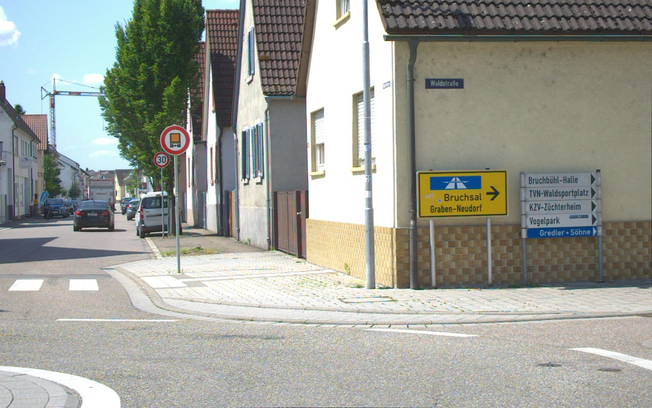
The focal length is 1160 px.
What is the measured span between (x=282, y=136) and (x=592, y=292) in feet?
50.2

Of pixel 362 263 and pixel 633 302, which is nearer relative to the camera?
pixel 633 302

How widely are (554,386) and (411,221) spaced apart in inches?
344

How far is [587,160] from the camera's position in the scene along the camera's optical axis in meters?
17.9

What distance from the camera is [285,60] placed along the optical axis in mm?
31732

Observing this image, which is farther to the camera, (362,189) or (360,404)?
(362,189)

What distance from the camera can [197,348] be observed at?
11.6 m

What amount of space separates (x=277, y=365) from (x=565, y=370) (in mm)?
2460

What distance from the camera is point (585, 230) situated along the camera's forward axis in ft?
57.9

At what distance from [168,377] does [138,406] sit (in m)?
1.27

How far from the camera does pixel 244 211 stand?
4198 centimetres

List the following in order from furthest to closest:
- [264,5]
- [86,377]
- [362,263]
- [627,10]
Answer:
[264,5] > [362,263] > [627,10] > [86,377]

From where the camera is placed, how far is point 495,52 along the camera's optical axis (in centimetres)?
1761

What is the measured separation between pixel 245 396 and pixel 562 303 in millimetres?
8096

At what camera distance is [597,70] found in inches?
707

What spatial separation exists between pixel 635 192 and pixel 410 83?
394cm

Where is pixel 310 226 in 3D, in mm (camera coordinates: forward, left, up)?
(26946, 301, -623)

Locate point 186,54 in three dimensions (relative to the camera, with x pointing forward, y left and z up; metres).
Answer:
(42.79, 5.05, 5.31)

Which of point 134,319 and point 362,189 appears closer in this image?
point 134,319

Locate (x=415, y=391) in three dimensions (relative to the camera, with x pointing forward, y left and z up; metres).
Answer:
(8.51, -0.67, -1.39)

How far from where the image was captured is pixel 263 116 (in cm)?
3418

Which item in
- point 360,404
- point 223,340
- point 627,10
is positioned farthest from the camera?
point 627,10

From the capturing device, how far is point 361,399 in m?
8.23
